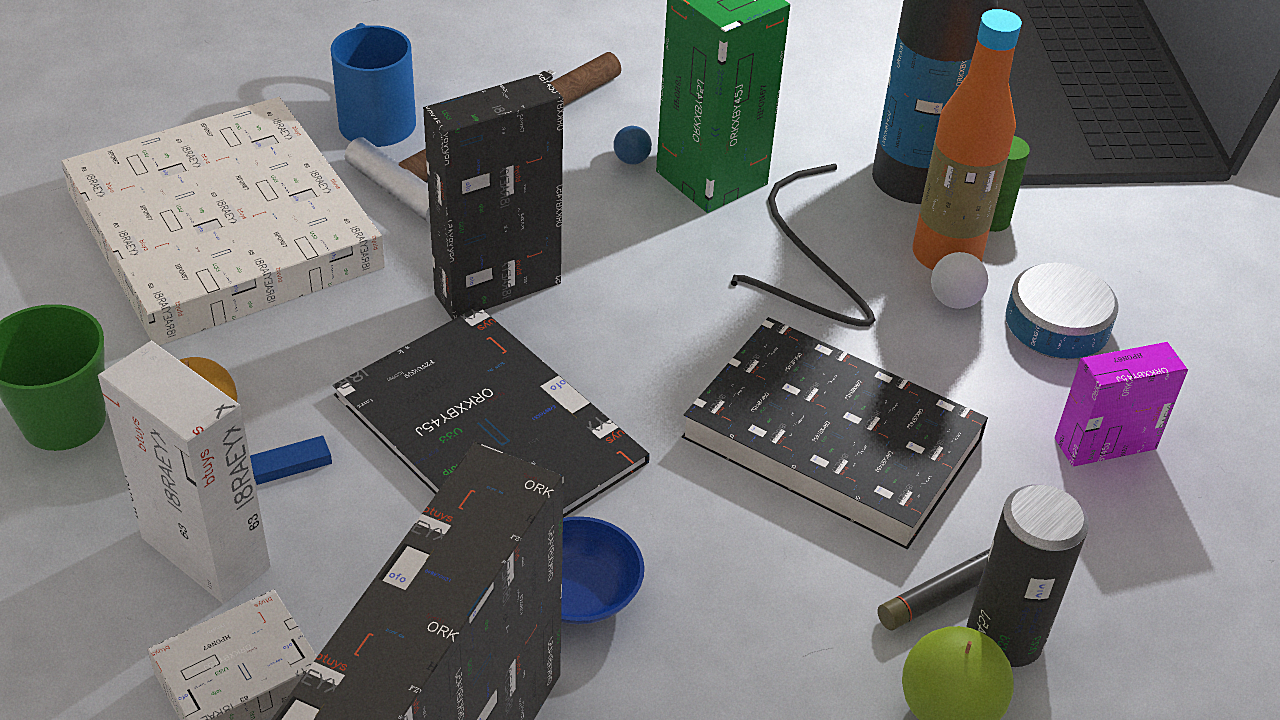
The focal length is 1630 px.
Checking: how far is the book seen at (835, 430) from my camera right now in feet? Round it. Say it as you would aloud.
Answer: Four feet
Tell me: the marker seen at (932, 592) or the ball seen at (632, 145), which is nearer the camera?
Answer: The marker
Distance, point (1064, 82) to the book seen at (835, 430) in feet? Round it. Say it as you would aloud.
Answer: Two feet
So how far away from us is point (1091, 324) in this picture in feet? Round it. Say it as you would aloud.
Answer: Four feet
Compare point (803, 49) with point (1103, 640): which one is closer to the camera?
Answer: Point (1103, 640)
